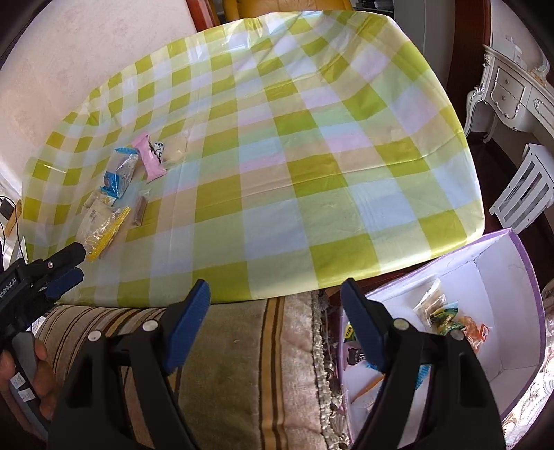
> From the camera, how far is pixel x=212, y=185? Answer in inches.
9.8 inches.
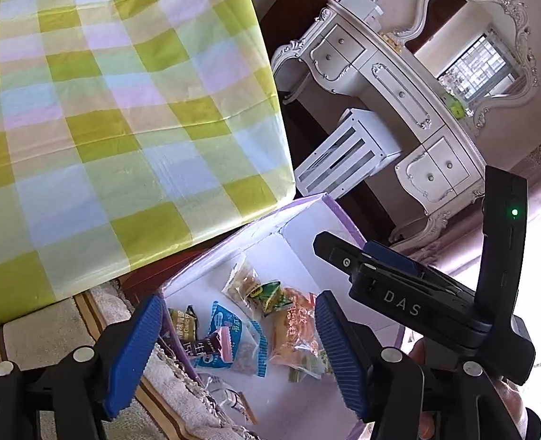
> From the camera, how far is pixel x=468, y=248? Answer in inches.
38.5 inches.
